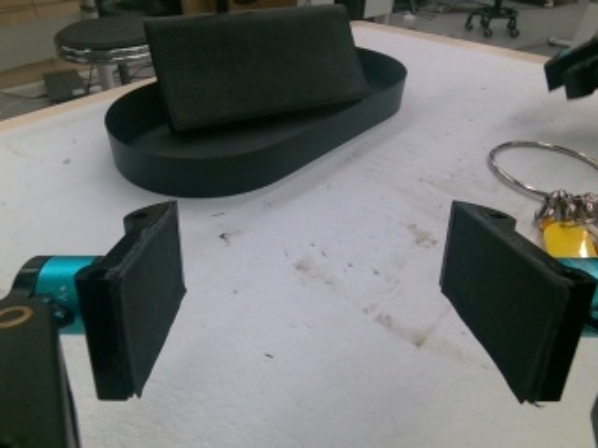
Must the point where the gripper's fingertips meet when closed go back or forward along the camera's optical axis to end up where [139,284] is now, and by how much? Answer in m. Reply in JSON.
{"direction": "back", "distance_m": 0.036}

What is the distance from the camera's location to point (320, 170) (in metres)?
0.300

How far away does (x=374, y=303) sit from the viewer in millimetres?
204

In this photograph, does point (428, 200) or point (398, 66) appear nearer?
point (428, 200)

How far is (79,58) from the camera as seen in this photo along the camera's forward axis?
978mm

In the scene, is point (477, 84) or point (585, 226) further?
point (477, 84)

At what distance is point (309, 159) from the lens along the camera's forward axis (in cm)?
30.4

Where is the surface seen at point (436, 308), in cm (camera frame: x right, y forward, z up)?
(6.7, 20.2, -4.2)

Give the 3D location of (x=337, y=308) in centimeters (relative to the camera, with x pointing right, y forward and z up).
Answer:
(1.8, 20.0, -4.2)

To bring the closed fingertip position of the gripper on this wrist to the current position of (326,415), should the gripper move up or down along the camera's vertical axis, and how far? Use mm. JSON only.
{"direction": "down", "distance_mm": 67}

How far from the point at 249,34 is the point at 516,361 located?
0.334 meters

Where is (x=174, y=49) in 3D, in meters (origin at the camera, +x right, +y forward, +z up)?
(-0.100, 0.320, 0.141)

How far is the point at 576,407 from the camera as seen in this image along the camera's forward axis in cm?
16.6

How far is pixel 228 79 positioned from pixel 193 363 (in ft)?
0.799

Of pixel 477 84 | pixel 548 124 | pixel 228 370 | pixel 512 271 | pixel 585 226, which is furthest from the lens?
pixel 477 84

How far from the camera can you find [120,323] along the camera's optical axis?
0.071 m

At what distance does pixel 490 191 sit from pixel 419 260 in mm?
97

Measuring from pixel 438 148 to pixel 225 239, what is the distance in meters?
0.196

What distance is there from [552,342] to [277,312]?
0.136 meters

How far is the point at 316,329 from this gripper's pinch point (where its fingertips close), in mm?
87

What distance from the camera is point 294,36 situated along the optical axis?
35.9 cm

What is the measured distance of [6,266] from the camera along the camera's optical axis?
21.3cm

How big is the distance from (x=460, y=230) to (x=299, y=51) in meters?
0.301

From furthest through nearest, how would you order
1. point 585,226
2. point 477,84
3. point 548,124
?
point 477,84 > point 548,124 > point 585,226

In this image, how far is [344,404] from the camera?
162 millimetres

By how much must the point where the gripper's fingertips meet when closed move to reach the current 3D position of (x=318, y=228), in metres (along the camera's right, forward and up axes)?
(0.008, 0.134, 0.005)

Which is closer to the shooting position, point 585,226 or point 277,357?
point 277,357
